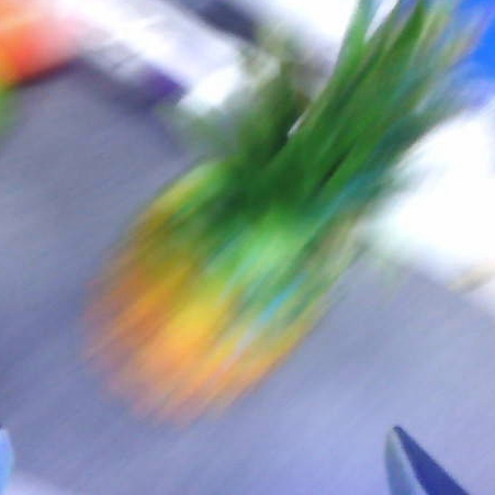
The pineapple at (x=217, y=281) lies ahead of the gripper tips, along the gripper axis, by 11 centimeters.
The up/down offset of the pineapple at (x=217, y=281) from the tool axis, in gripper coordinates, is 4 centimeters down.
